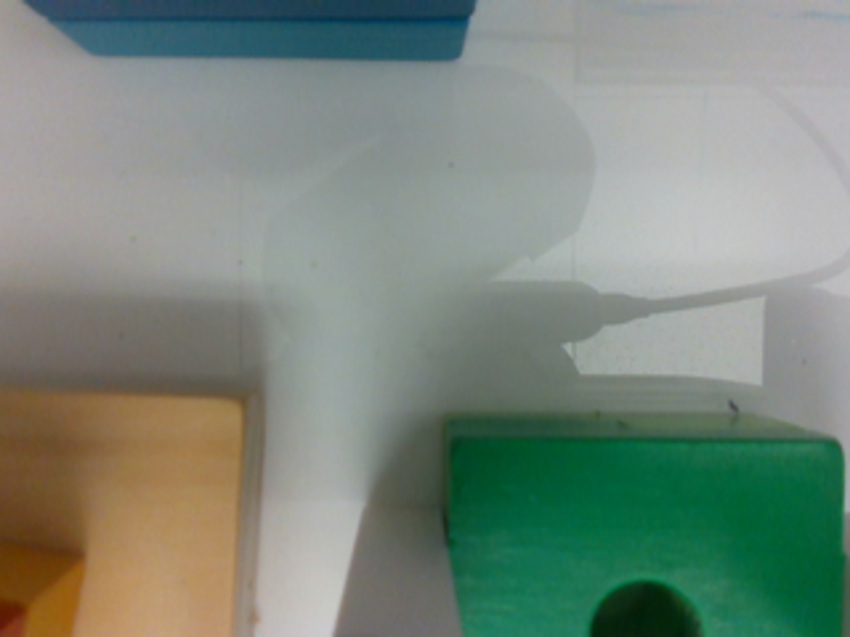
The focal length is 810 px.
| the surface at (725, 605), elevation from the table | 31 millimeters |
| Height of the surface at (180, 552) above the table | 19 millimeters |
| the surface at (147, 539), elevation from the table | 19 millimeters |
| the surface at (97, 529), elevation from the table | 19 millimeters |
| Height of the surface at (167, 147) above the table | 0 millimeters |
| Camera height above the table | 153 millimeters |
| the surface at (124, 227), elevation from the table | 0 millimeters |
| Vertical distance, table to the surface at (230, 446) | 18 millimeters |
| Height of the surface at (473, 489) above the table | 31 millimeters |
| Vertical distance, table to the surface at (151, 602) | 19 millimeters |
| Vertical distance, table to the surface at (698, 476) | 32 millimeters |
